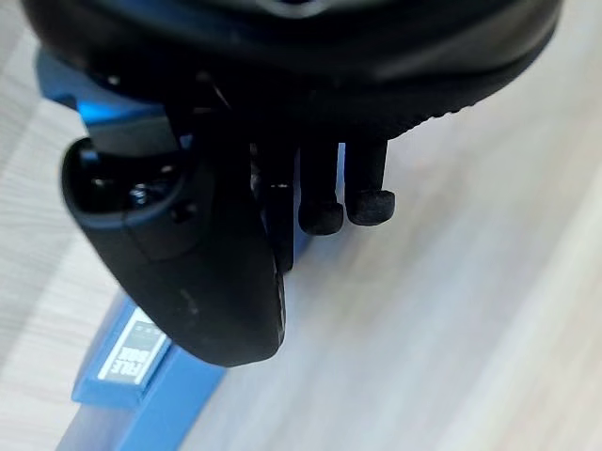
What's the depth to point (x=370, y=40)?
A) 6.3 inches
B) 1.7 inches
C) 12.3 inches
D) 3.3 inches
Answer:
B) 1.7 inches
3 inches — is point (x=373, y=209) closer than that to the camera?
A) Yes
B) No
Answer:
B) No
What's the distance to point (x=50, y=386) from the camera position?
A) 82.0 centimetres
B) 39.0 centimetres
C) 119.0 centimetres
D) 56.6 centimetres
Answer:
B) 39.0 centimetres
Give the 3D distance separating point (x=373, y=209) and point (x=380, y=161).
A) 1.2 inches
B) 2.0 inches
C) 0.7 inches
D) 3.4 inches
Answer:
C) 0.7 inches
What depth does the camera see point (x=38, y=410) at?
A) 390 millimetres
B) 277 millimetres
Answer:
A) 390 millimetres
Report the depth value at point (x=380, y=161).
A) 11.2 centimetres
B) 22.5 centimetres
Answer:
A) 11.2 centimetres
